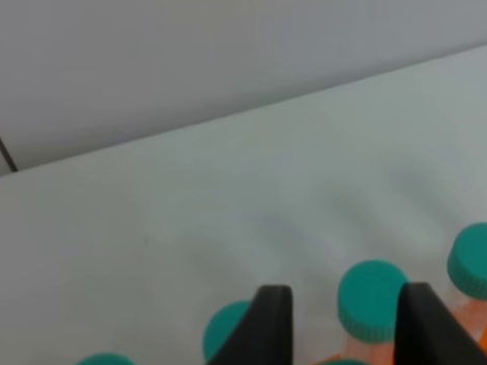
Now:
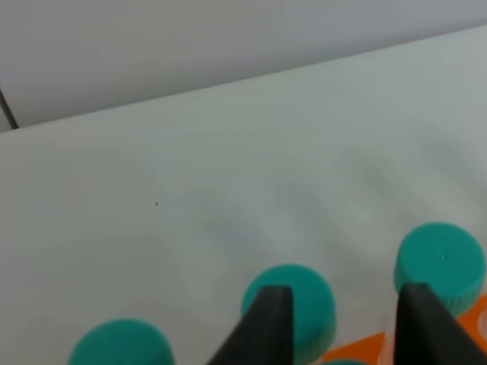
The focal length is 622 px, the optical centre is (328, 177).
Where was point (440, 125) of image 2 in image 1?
[408, 154]
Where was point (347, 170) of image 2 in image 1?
[322, 199]
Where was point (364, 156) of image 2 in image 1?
[337, 186]
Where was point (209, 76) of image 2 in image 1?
[193, 114]
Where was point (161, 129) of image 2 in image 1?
[149, 166]
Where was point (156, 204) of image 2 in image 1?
[145, 238]
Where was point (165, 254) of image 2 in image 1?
[154, 285]
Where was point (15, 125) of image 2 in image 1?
[15, 168]
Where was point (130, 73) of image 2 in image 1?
[120, 115]
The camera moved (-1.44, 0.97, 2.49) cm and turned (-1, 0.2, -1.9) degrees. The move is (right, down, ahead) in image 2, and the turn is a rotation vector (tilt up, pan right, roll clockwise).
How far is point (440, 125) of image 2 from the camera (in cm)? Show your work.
In image 1: (408, 154)
Lens distortion: small
Without the rotation = (408, 154) rotated by (1, -0.2, 1.9) degrees = (407, 146)
Parallax in x = 407 - 440 = -33 px
Pixels from centre = 407 - 328 = 79 px
Depth = (focal length · move right - pixels from centre · move ahead) / parallax = (622 · (-1.44) - 79 · 2.49) / (-33) = (-895.68 - 196.71) / (-33) = -1092.39 / (-33) = 33.1 cm
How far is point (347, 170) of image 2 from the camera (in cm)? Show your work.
In image 1: (322, 199)
Lens distortion: small
Without the rotation = (322, 199) rotated by (1, -0.2, 1.9) degrees = (319, 188)
Parallax in x = 319 - 347 = -28 px
Pixels from centre = 319 - 328 = -9 px
Depth = (focal length · move right - pixels from centre · move ahead) / parallax = (622 · (-1.44) - (-9) · 2.49) / (-28) = (-895.68 - (-22.41)) / (-28) = -873.27 / (-28) = 31.2 cm
